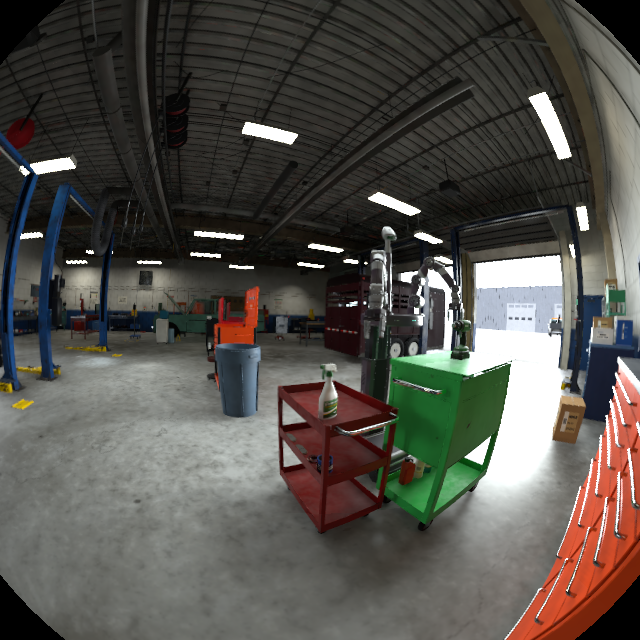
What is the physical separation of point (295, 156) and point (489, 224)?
15.577 ft

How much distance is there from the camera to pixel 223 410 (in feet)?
8.711

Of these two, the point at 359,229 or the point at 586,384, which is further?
the point at 359,229

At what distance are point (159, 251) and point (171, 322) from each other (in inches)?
224.96

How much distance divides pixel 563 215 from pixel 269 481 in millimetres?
8827

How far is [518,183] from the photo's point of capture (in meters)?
3.996

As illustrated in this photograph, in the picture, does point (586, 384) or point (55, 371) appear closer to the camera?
point (586, 384)

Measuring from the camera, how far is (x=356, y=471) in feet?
3.305

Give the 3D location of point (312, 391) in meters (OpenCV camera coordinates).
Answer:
(-0.048, 0.460, 1.541)

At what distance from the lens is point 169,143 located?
2.549 metres

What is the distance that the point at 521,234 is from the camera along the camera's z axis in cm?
466.3

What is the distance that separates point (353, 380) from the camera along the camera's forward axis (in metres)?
4.531

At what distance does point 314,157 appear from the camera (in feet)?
14.826

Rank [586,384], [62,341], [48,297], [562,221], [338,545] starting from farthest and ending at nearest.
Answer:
[62,341]
[562,221]
[48,297]
[586,384]
[338,545]

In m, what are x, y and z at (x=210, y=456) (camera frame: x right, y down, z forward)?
(-0.925, 1.153, 1.720)

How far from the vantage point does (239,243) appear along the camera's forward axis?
1148.1 centimetres

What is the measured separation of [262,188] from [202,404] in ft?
18.637

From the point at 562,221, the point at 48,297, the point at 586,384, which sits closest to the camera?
the point at 586,384

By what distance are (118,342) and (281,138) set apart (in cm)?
857.4

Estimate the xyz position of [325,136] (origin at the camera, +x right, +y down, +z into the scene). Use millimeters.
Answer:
(105, -3511, 3811)

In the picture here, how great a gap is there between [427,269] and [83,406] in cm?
402.1

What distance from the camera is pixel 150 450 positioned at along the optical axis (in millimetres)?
1581

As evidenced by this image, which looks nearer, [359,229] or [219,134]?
[219,134]
